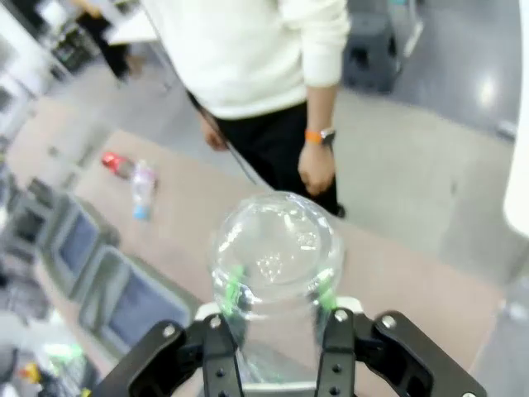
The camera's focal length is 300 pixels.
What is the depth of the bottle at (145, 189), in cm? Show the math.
Physical size: about 5.8 cm
Opposite edges: (132, 189), (154, 189)
Apparent size = 154 - 132 = 22 px
Distance = focal length * physical size / apparent size = 300 * 5.8 / 22 = 79.1 cm
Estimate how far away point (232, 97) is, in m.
0.590
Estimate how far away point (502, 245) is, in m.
1.123
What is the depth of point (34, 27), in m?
3.495
